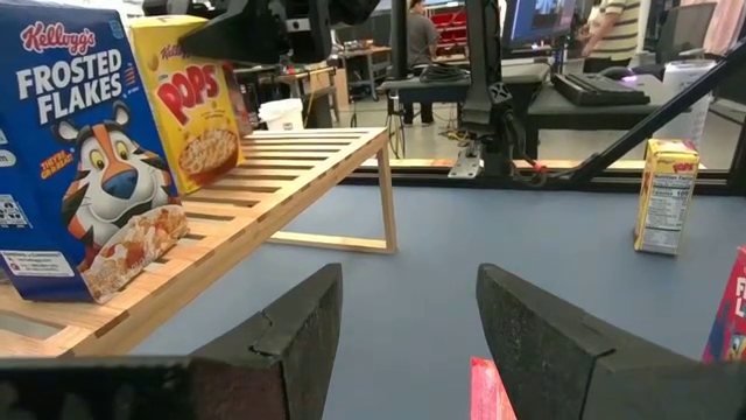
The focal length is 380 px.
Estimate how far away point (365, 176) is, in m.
0.79
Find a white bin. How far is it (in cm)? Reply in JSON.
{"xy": [281, 112], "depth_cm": 387.5}
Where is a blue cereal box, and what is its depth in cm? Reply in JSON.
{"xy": [94, 217], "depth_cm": 16.3}
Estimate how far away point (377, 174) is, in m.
0.78
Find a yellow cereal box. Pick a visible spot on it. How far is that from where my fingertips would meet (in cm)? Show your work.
Where the fingertips would meet: pixel (411, 279), depth ≈ 11.0 cm
Yellow cereal box: pixel (671, 162), depth ≈ 40.0 cm
Ahead = object depth - fingertip depth = 40.0 - 11.0 = 29.0 cm
Right of the fingertips ≈ 30.6 cm
Down from the fingertips ≈ -7.3 cm
Distance = √(ahead² + right² + down²) = √(29.0² + 30.6² + (-7.3)²) = 42.8 cm
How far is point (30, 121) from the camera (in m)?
0.14
